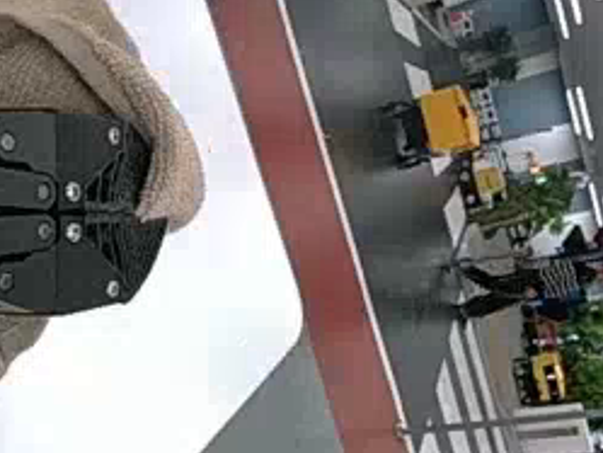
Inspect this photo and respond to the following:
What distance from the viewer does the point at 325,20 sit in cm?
382.4

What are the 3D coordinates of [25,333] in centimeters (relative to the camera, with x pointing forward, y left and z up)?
(27.5, 13.8, -5.3)

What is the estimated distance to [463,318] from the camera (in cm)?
607.6

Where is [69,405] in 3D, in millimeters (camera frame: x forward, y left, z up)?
(298, 125, -97)

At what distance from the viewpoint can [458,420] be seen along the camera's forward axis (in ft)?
15.157

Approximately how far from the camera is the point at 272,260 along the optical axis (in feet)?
1.729

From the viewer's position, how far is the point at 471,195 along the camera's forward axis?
28.305ft

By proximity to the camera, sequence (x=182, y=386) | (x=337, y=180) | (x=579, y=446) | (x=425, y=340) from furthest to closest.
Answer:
1. (x=579, y=446)
2. (x=425, y=340)
3. (x=337, y=180)
4. (x=182, y=386)

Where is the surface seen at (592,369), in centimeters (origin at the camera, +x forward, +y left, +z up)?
(942.9, -540.8, -266.5)

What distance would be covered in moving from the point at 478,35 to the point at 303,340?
13.203 metres

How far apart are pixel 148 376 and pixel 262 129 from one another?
2.173 metres

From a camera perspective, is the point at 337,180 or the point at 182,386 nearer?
the point at 182,386

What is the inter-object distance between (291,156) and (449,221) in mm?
4524

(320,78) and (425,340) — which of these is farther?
(425,340)

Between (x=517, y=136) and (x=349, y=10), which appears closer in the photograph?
(x=349, y=10)

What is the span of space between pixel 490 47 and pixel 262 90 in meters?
12.633

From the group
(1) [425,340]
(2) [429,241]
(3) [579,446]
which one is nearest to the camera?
(1) [425,340]

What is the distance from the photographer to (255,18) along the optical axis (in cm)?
267.6

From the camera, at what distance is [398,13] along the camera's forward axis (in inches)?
274.09

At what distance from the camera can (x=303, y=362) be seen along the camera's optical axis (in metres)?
2.287

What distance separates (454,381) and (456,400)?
17.0cm

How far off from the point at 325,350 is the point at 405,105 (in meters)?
2.887

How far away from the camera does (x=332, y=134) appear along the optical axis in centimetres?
339.6
